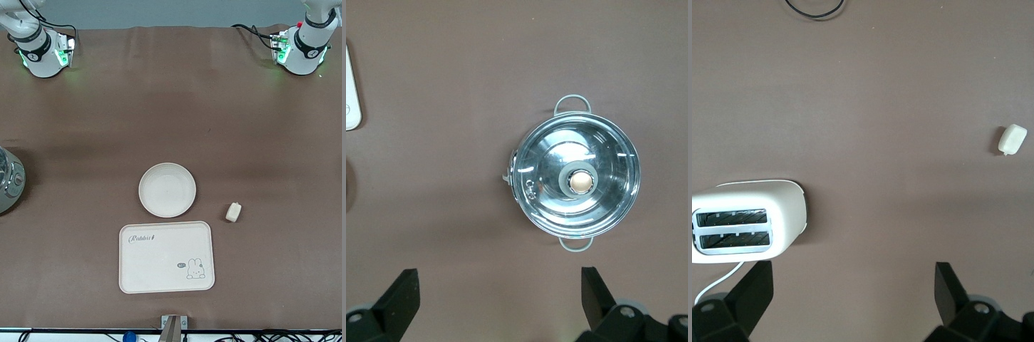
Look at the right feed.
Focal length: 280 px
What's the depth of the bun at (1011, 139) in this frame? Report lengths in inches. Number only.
23.3
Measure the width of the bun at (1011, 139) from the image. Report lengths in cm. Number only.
4.3
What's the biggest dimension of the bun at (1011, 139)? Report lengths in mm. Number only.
67
